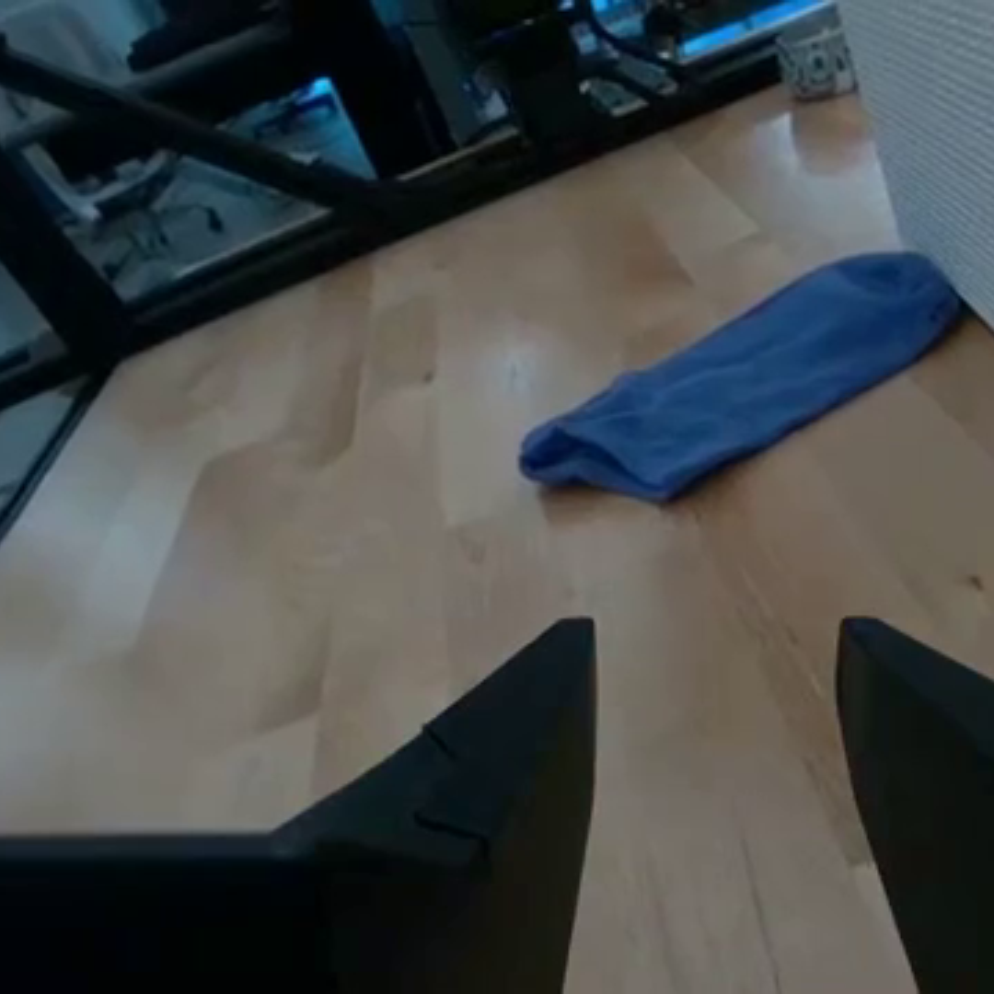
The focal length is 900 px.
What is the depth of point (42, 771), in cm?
30.5
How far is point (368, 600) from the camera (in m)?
0.319
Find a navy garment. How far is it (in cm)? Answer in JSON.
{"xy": [849, 327], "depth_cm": 34.0}
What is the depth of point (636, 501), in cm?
31.3
